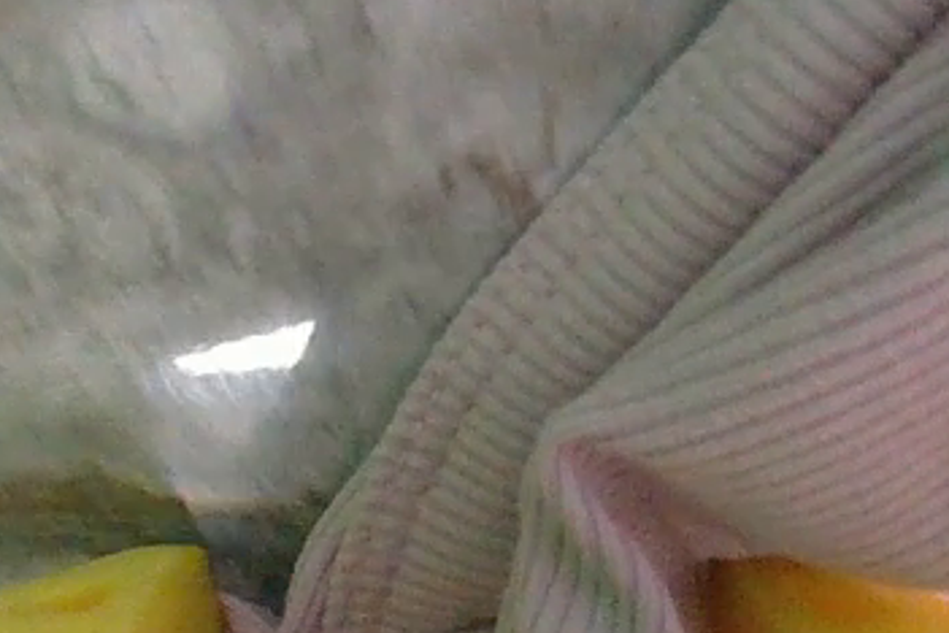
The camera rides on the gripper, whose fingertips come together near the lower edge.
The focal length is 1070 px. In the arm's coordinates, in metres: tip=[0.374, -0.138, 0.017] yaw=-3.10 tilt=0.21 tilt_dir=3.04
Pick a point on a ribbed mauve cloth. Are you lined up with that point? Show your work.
Ribbed mauve cloth: pixel (858, 261)
Where the gripper would land: (452, 606)
Error right in the image: about 0.024 m
Error up in the image: about 0.039 m
Image right, in the arm's axes = (cos(yaw), sin(yaw)) = (cos(-3.10), sin(-3.10)) = (-0.999, -0.042)
Image up, in the arm's axes = (-sin(yaw), cos(yaw)) = (0.042, -0.999)
Move = error right * image right + error up * image up = 0.024 * (-0.999, -0.042) + 0.039 * (0.042, -0.999) = (-0.022, -0.040) m
New position = tip + move = (0.374, -0.138) + (-0.022, -0.040) = (0.352, -0.178) m
Distance to move = sqrt((-0.022)^2 + (-0.040)^2) = 0.046 m
Lined up (within 0.02 m)? 0.046 >= 0.02, so no
